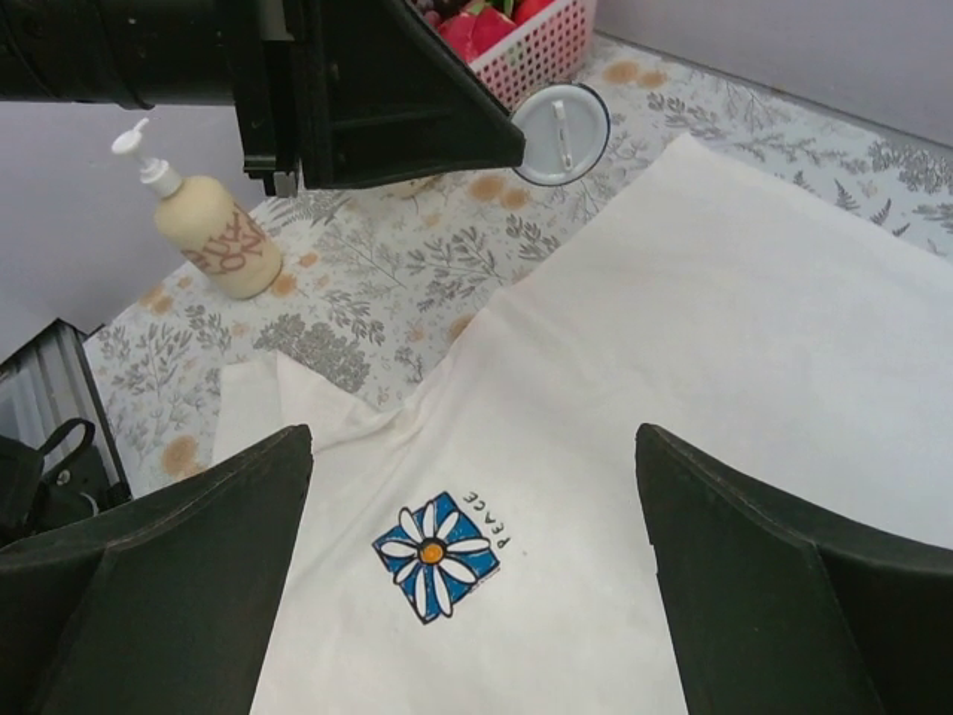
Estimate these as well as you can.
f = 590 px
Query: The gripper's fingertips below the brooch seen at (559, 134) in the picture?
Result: yes
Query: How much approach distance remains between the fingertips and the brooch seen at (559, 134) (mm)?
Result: 139
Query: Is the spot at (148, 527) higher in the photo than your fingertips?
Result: no
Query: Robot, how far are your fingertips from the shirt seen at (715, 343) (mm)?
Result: 344
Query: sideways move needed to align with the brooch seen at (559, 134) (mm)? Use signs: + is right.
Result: 34
